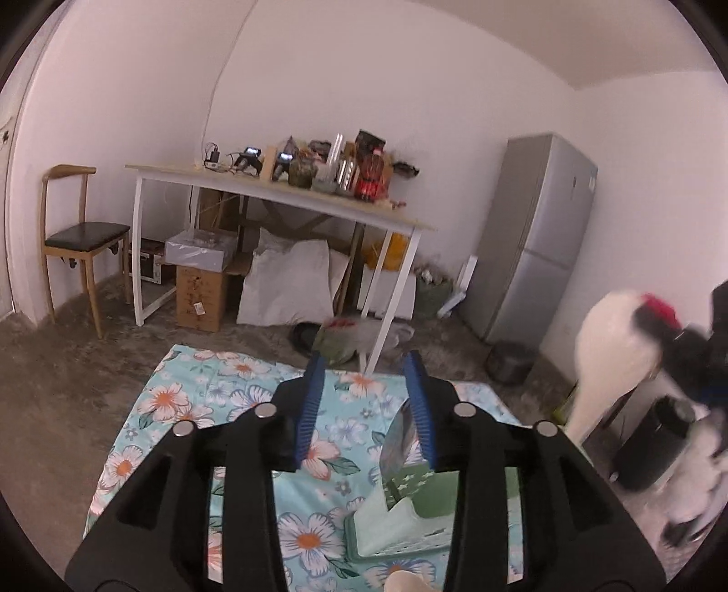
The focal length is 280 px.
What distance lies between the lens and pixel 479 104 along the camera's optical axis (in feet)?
5.993

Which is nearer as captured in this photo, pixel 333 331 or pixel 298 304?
pixel 333 331

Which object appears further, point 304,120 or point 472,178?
point 472,178

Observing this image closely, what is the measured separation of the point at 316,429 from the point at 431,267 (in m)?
1.978

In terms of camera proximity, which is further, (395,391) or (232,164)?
(232,164)

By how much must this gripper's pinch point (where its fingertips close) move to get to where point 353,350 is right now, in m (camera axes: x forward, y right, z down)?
(1.113, -0.058, 0.241)

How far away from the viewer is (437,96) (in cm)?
180.0

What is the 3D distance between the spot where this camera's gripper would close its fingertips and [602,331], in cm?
15.4

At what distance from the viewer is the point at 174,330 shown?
41.69 inches

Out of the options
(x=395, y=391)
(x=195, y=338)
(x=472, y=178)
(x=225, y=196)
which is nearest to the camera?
(x=395, y=391)

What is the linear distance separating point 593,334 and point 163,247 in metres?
1.877

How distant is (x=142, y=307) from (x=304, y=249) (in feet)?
3.037

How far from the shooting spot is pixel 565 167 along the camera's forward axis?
1444 millimetres

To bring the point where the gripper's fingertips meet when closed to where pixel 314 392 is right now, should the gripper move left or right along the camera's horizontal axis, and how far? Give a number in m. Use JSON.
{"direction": "left", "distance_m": 0.019}

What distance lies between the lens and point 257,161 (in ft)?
3.988

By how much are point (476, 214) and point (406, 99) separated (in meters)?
1.106

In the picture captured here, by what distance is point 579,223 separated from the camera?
5.294 ft

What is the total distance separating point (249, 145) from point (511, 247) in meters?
2.107

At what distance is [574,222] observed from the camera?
5.261 ft

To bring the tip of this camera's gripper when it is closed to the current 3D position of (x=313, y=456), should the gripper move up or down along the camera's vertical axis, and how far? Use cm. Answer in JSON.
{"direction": "down", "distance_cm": 13.6}

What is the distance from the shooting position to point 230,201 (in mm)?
1600

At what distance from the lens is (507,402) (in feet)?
4.173

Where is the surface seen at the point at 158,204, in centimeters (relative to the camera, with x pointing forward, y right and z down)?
(151.9, -147.7, -60.5)

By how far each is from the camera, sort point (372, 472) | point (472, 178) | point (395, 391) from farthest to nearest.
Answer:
1. point (472, 178)
2. point (395, 391)
3. point (372, 472)

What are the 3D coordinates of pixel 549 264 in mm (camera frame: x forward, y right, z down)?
(1702, 1327, -183)

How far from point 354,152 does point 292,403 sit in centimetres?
179.1

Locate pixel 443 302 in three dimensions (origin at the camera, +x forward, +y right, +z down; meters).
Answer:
(2.116, 0.599, 0.099)
